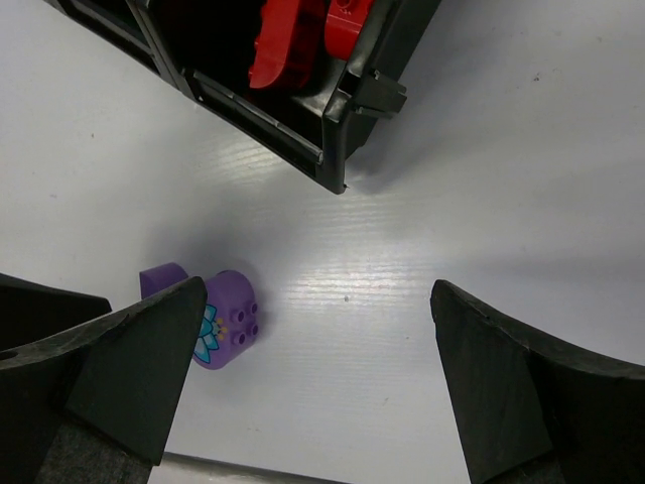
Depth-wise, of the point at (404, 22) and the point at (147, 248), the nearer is the point at (404, 22).
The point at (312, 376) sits 277 mm from the camera.
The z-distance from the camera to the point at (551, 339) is 90 mm.
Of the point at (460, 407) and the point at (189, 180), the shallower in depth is the point at (460, 407).
